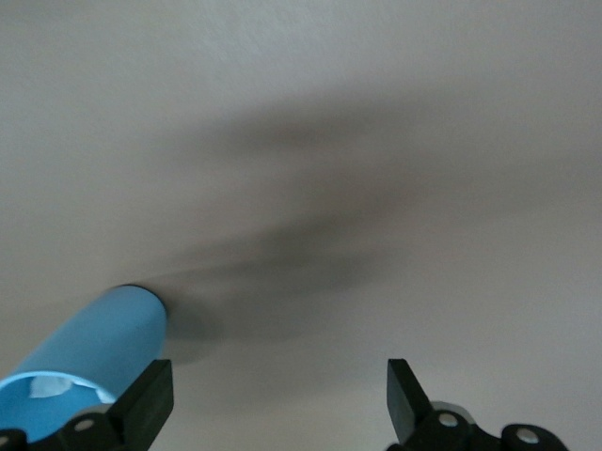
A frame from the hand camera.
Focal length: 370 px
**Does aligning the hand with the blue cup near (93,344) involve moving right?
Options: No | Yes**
No

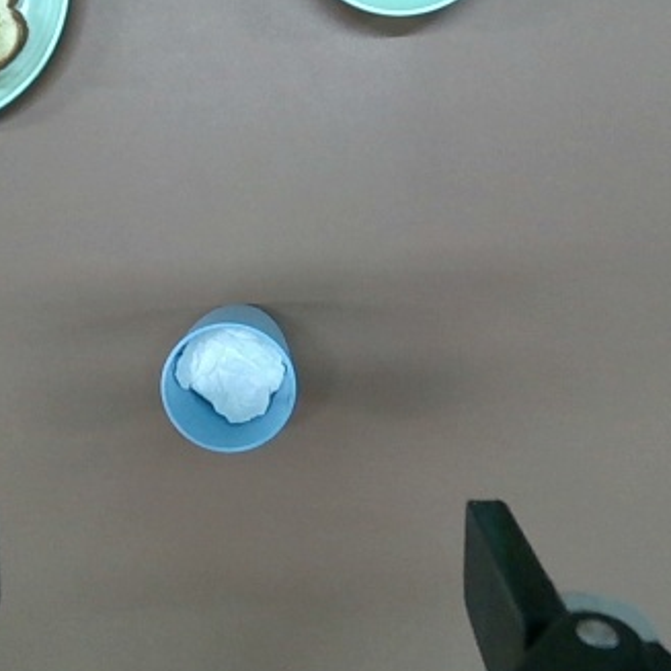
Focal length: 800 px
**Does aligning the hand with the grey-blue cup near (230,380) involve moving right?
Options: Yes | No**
No

